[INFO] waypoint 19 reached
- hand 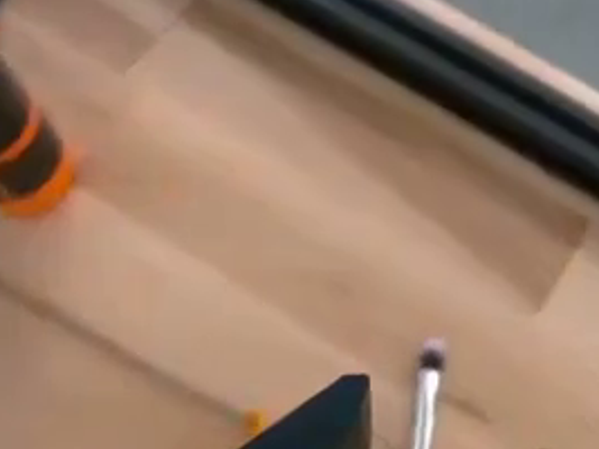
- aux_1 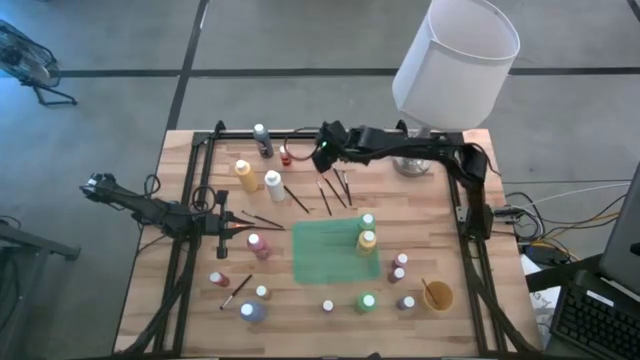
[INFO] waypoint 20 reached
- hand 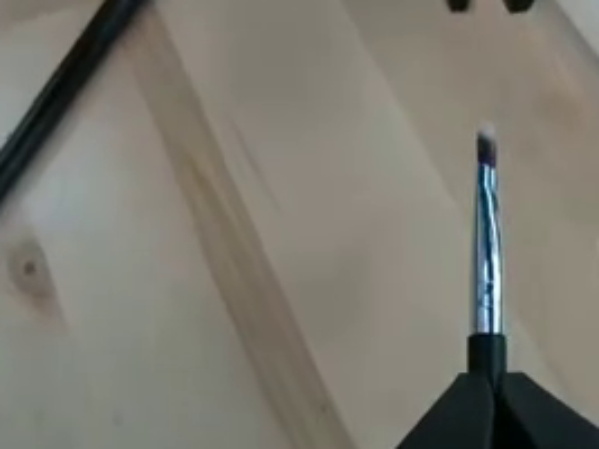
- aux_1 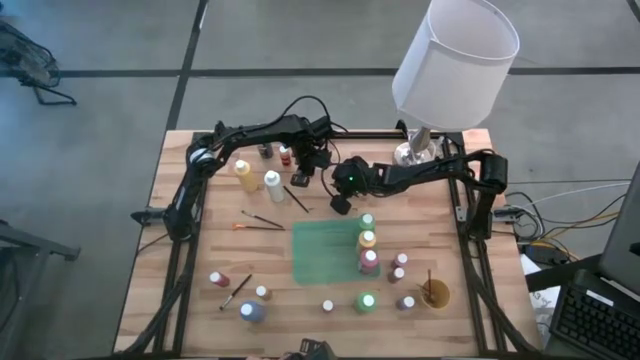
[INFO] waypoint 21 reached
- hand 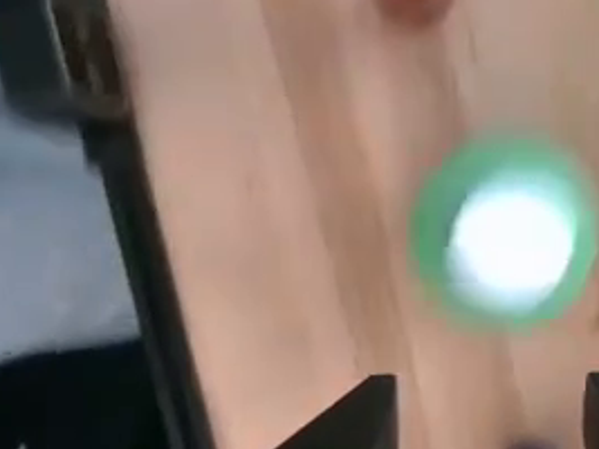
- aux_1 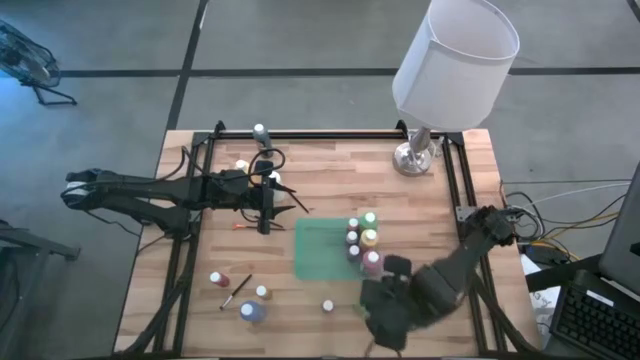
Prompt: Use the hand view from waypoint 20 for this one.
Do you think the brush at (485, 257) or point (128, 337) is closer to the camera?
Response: the brush at (485, 257)

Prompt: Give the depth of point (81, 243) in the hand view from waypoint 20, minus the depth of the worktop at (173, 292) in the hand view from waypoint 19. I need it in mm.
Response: -80 mm

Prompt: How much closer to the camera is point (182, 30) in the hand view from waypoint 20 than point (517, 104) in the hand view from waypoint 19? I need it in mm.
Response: 59 mm

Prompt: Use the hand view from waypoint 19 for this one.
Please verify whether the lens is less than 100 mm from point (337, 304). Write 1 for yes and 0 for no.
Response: 0

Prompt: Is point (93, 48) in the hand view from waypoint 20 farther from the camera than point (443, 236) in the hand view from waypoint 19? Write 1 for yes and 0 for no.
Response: 0

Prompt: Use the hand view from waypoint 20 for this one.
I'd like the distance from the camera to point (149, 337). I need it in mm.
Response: 161 mm

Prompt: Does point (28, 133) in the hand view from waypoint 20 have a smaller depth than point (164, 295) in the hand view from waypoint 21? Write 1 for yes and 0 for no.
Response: 1

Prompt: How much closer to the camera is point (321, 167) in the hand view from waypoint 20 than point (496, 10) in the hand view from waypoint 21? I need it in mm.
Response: 135 mm

